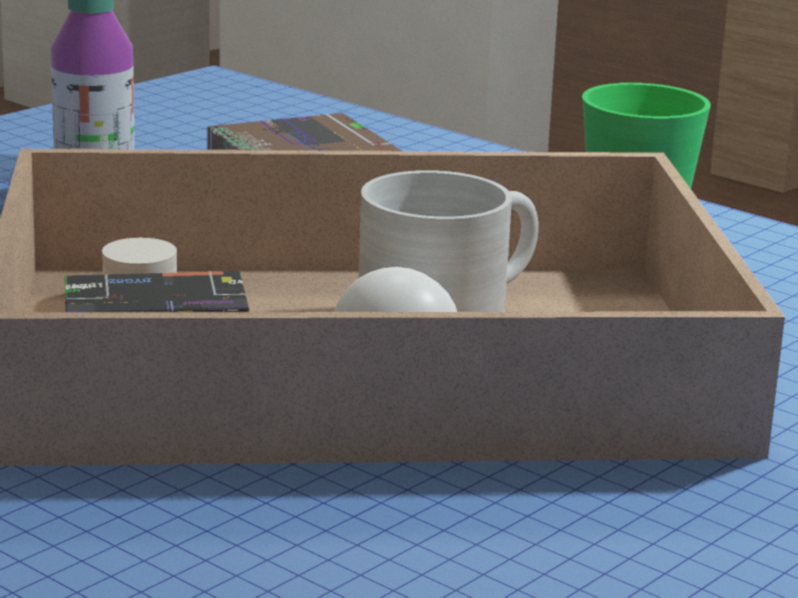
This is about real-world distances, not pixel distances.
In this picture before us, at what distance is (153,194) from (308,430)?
26.7 centimetres

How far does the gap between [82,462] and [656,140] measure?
0.44 meters

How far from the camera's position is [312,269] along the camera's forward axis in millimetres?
1157

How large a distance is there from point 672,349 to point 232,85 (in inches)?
27.81

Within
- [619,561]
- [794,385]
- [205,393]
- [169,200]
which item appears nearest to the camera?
[619,561]

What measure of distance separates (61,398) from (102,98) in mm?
421

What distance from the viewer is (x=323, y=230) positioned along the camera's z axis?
114.9 cm

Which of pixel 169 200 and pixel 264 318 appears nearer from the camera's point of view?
pixel 264 318

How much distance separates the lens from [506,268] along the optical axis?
105.4 centimetres

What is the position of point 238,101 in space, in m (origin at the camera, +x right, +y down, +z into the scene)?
(-0.124, -0.154, 1.503)

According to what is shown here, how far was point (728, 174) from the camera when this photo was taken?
12.133 feet

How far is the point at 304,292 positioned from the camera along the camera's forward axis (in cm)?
112.2

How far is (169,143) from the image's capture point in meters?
1.39

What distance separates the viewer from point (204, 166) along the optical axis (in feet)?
3.70

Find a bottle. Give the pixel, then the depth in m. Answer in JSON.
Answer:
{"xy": [92, 80], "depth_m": 1.271}

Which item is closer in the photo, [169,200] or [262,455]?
[262,455]

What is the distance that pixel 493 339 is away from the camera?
35.77 inches

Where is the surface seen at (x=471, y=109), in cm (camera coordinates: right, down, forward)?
(11.3, -29.8, 303.3)
